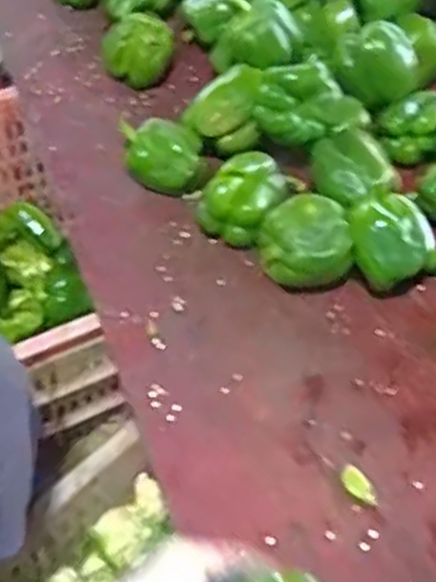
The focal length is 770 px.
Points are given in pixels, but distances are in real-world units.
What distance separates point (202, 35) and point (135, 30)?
84 millimetres

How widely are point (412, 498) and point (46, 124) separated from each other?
49.5cm

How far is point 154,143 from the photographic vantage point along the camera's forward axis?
72.1 centimetres

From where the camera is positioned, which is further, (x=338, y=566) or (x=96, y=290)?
(x=96, y=290)

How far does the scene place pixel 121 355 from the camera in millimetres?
652

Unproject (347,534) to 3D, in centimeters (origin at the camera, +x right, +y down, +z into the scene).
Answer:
(9.3, 17.1, 58.7)

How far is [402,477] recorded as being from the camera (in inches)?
23.97

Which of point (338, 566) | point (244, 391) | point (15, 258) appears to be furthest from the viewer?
point (15, 258)

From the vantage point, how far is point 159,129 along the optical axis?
719mm

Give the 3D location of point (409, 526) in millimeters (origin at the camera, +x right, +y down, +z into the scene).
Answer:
(138, 167, 591)

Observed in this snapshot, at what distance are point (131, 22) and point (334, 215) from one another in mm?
322

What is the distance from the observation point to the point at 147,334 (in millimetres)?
662

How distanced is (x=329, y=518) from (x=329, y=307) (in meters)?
0.175

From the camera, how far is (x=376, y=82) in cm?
75.4

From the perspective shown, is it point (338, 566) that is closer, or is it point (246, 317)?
point (338, 566)

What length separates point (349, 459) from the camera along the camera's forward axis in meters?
0.613

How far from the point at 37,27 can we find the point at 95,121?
16.2 centimetres

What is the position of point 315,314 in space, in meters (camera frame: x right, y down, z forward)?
(0.084, 0.019, 0.679)

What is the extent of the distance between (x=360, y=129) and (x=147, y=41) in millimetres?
243

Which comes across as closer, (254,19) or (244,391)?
(244,391)

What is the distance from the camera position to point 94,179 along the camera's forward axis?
29.25 inches

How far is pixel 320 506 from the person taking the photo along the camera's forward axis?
0.597 m

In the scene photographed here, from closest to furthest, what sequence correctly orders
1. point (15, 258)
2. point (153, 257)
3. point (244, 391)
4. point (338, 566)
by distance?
1. point (338, 566)
2. point (244, 391)
3. point (153, 257)
4. point (15, 258)
